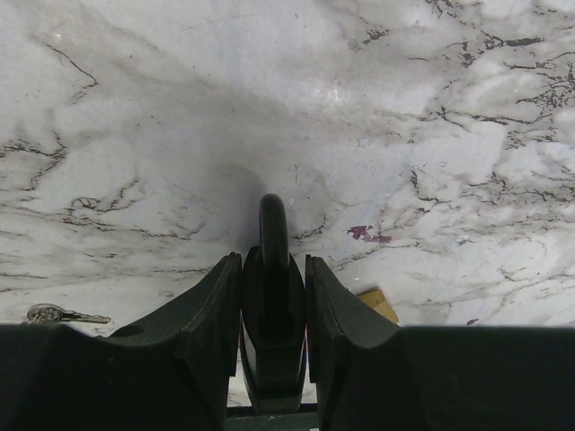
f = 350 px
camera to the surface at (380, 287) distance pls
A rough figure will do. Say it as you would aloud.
Twenty centimetres

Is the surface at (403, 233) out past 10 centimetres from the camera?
Yes

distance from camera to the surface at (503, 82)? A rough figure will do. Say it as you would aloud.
Twelve centimetres

